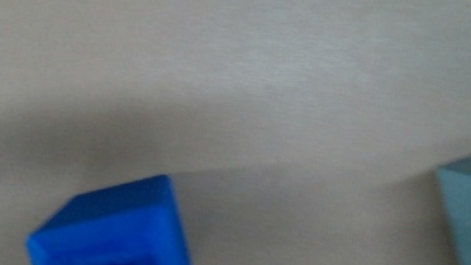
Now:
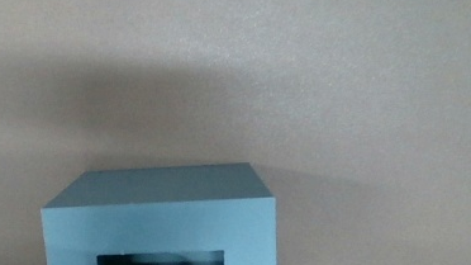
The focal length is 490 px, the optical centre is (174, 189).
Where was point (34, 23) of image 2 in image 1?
[354, 12]
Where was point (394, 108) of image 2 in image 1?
out of view
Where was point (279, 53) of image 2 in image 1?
out of view
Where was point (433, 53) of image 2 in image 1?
out of view
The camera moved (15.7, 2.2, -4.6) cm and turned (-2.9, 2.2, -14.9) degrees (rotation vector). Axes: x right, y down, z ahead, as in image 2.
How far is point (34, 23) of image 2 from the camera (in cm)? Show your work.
In image 1: (354, 12)
Lens distortion: small
With the camera's turn undone = (354, 12) rotated by (2.9, -2.2, 14.9) degrees = (378, 37)
Parallax in x = 378 - 34 = 344 px
Pixels from centre = 378 - 174 = 204 px
Depth = (focal length · move right - pixels from centre · move ahead) / parallax = (490 · 15.7 - 204 · (-4.6)) / 344 = (7693 - (-938.4)) / 344 = 8631.4 / 344 = 25.1 cm
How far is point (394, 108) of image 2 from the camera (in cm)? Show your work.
In image 1: out of view, so can't triangulate
Estimated depth ≈ 25.1 cm
